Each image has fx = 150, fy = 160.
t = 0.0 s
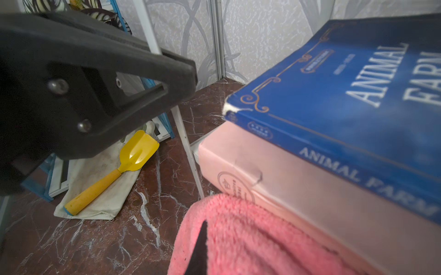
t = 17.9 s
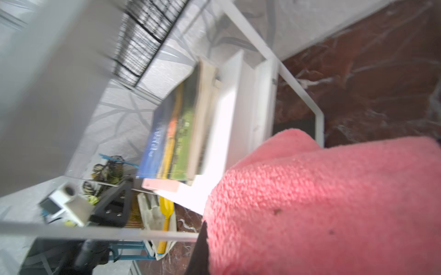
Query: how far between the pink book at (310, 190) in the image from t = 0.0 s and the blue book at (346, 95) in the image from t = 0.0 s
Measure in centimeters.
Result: 5.0 cm
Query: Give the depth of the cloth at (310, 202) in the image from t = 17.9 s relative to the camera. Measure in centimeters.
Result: 6.4 cm
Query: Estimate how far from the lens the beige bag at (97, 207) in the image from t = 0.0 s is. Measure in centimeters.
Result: 30.2 cm
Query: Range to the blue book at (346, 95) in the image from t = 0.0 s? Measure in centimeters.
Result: 7.8 cm
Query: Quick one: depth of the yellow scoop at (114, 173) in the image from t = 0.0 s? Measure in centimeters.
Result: 33.9 cm
